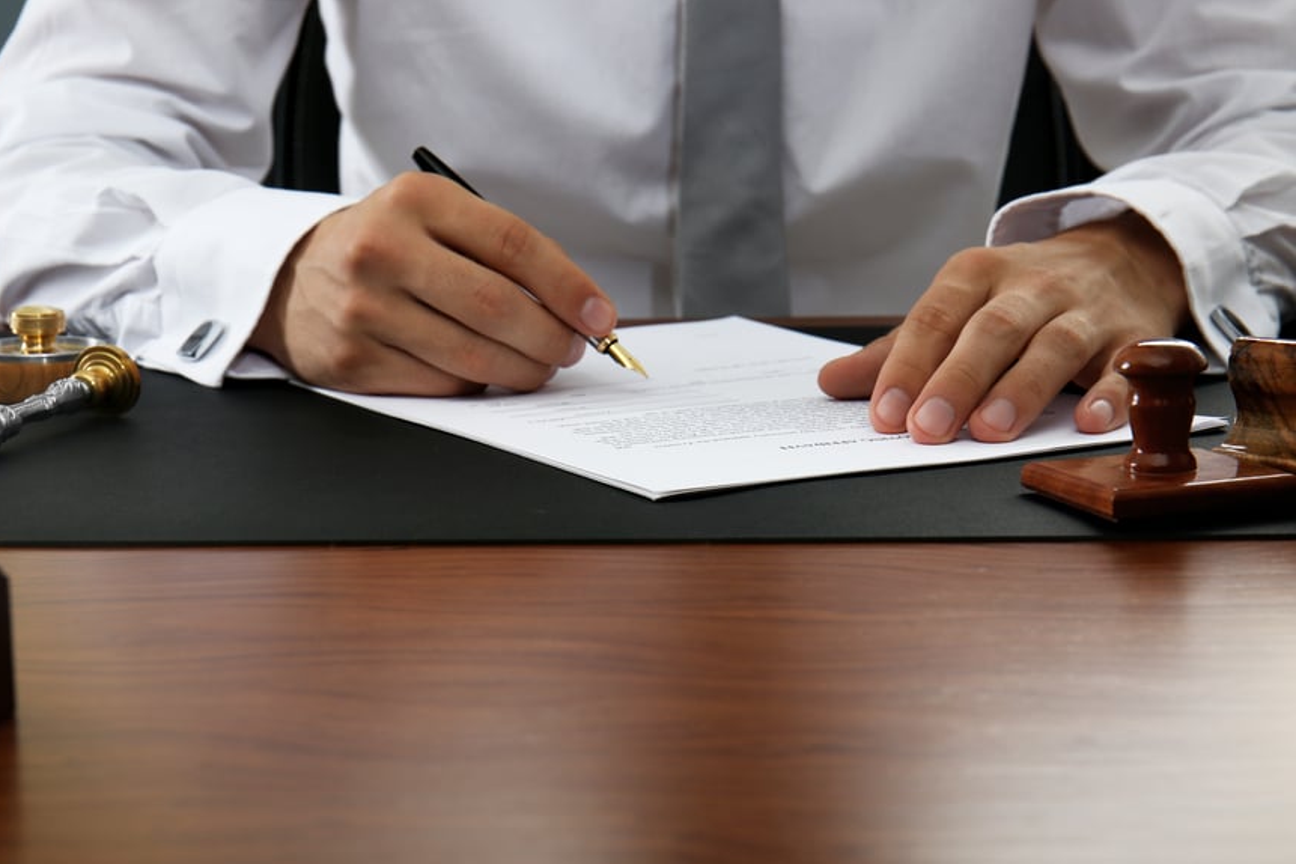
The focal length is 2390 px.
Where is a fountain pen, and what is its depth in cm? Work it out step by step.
Position in the image: (593, 340)
Endpoints: (419, 148), (644, 377)
Span in the image = √((644 − 419)² + (377 − 148)²) = 321 px
Real span ≈ 12.6 cm
Depth = focal length × real span / span in the image = 2390 × 12.6 / 321 = 93.8 cm
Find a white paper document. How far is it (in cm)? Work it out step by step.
Position in the image: (711, 416)
Endpoints: (327, 393), (1215, 423)
Span in the image = √((1215 − 327)² + (423 − 393)²) = 889 px
Real span ≈ 32.2 cm
Depth = focal length × real span / span in the image = 2390 × 32.2 / 889 = 86.6 cm
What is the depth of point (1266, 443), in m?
0.767
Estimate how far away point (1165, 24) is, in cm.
132.9
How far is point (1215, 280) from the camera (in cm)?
102.6
